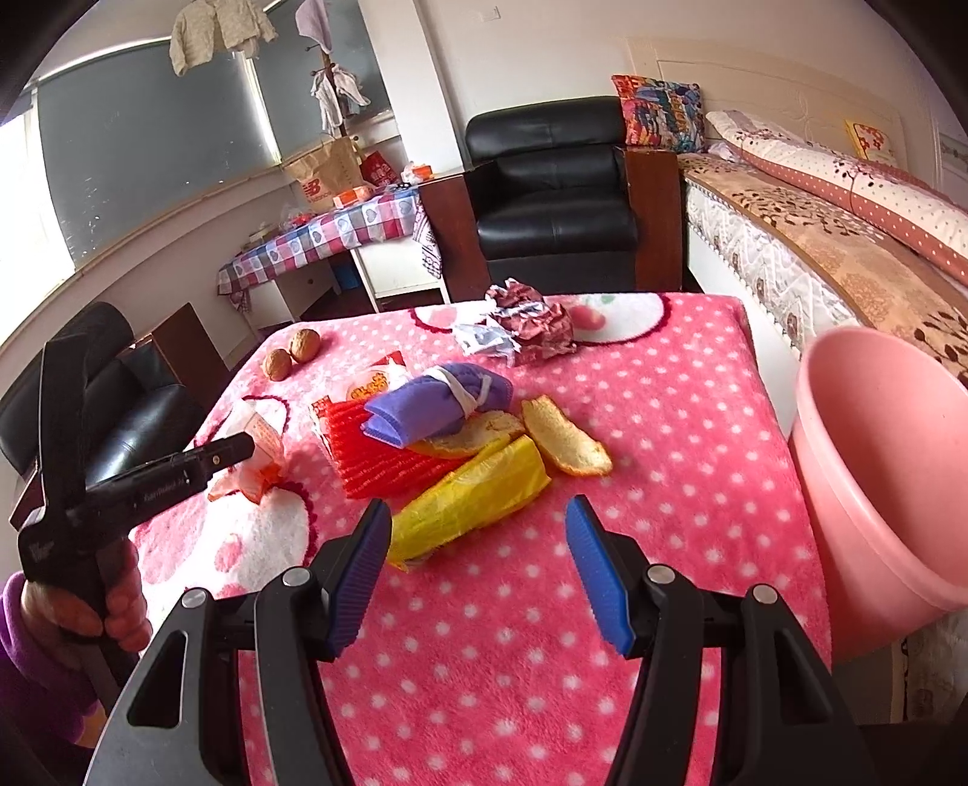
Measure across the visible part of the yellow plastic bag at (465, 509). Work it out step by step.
Real size ≈ 3.1 cm
Endpoints: (444, 476), (477, 528)
Apparent size = √((477 − 444)² + (528 − 476)²) = 62 px
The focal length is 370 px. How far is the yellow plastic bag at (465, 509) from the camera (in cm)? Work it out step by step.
Distance = focal length × real size / apparent size = 370 × 3.1 / 62 = 18.5 cm
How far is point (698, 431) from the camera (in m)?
0.19
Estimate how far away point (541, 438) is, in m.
0.21
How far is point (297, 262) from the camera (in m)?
1.48
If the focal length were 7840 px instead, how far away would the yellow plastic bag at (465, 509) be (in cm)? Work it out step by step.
Distance = focal length × real size / apparent size = 7840 × 3.1 / 62 = 392.0 cm
